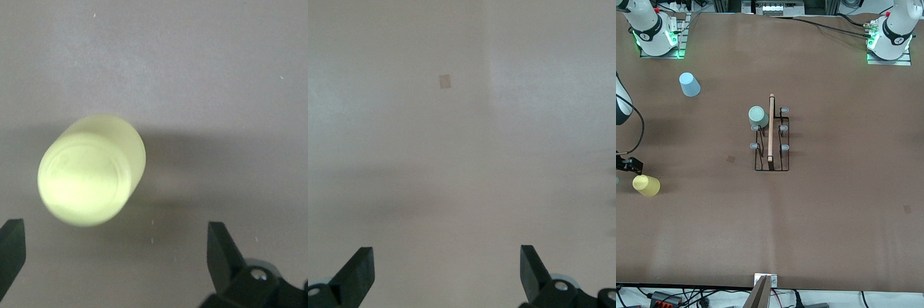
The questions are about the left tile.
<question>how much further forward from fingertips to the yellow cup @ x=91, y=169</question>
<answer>2.3cm</answer>
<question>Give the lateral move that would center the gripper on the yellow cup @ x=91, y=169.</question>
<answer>left: 1.7cm</answer>
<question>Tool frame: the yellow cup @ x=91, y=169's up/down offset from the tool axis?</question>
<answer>up: 2.6cm</answer>
